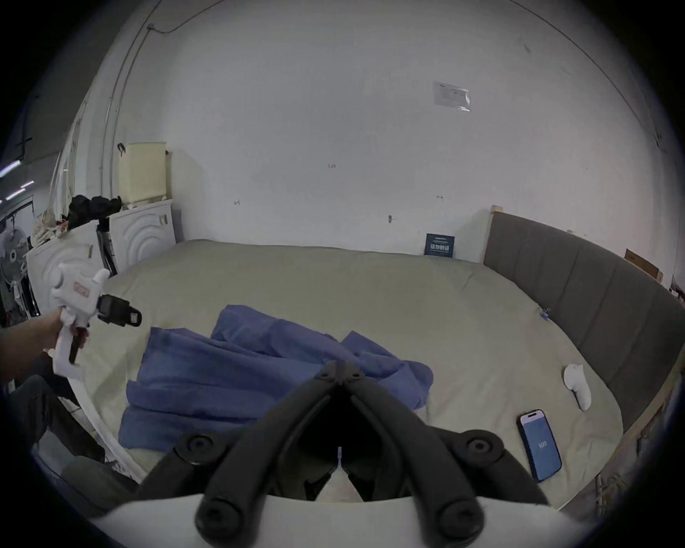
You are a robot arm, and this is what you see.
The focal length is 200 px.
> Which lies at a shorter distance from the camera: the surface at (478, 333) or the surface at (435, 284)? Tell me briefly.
The surface at (478, 333), I think.
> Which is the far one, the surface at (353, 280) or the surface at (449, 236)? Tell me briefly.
The farther one is the surface at (449, 236).
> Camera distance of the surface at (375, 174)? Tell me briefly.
Around 1007 millimetres.
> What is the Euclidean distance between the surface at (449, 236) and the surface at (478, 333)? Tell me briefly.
About 782 millimetres.
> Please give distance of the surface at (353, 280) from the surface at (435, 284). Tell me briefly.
Just about 311 millimetres.
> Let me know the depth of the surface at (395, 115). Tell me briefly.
857 millimetres from the camera.
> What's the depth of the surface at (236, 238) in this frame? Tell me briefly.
Estimated at 1271 millimetres.
